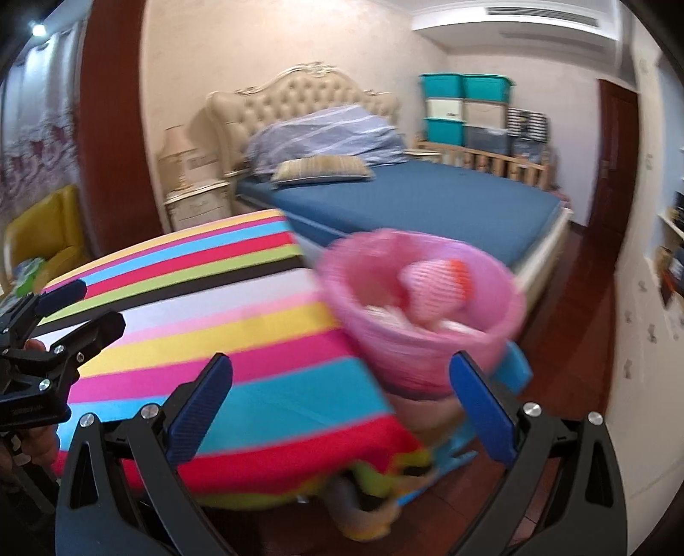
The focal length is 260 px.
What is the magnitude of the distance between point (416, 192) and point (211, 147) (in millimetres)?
1640

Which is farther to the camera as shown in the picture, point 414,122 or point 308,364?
point 414,122

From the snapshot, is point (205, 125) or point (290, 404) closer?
point (290, 404)

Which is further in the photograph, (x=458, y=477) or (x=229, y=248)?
(x=458, y=477)

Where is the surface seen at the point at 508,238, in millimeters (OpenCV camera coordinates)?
(543, -135, 728)

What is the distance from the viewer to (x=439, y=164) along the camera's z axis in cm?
201.3

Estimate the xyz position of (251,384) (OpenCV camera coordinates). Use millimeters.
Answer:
(-78, 90, 205)

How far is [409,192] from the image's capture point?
45.70 inches

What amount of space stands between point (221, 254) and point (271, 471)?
365 mm

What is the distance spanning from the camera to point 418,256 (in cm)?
38.4

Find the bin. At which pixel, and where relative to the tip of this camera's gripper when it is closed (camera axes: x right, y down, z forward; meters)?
(419, 317), offset (0.106, 0.014, 0.222)

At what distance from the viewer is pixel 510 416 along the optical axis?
0.199ft

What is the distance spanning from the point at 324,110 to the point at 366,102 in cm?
78.1

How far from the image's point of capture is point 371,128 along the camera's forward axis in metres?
1.809

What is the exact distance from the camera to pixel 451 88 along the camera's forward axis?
2.334 metres

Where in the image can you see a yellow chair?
(47,231)

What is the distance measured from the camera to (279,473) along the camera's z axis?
14.1 centimetres

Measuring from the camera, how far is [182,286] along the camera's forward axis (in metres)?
0.342

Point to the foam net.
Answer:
[431,287]

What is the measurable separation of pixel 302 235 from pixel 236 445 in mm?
1088
